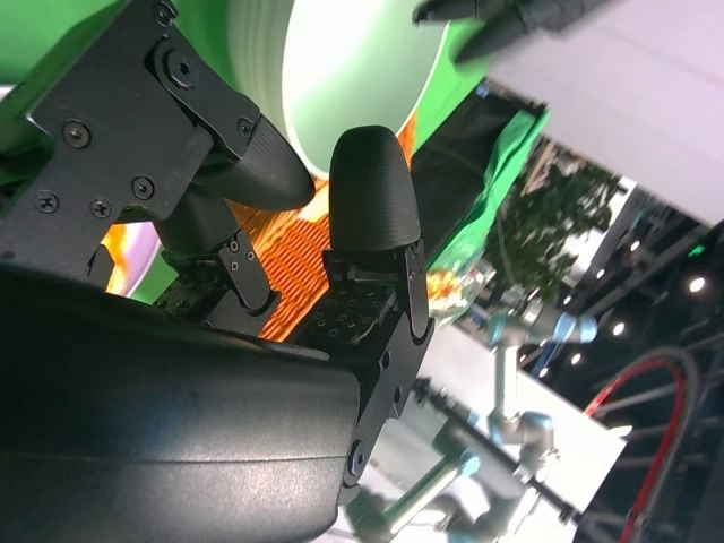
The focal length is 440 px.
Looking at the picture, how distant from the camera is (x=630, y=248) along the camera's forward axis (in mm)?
5309

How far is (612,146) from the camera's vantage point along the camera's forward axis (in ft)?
8.395

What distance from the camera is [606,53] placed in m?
2.263

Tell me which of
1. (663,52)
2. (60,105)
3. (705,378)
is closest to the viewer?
(60,105)

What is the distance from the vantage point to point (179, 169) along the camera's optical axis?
7.3 cm

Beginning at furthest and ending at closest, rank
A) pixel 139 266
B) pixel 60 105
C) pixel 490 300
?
1. pixel 490 300
2. pixel 139 266
3. pixel 60 105

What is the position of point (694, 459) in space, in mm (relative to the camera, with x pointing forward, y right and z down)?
(3505, 2625, 1528)

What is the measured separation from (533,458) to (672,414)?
11.331 feet

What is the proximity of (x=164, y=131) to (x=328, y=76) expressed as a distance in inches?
12.35

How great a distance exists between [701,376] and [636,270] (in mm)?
1751

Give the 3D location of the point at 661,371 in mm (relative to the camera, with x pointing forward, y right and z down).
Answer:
(4423, 2978, 1028)

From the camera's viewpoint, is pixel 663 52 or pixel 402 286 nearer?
pixel 402 286

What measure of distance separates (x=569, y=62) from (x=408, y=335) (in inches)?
110.35

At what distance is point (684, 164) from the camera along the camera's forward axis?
237.2 cm

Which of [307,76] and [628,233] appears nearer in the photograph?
[307,76]

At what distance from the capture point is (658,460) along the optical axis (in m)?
3.636

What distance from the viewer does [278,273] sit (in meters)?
0.490

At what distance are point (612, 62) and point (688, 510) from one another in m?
3.367

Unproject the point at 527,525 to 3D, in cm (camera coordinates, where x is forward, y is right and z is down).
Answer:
(160.4, 58.7, 94.2)

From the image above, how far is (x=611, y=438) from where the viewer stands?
5.728 feet

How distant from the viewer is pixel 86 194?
2.40 inches

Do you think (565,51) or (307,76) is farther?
(565,51)

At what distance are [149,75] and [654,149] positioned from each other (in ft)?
9.630
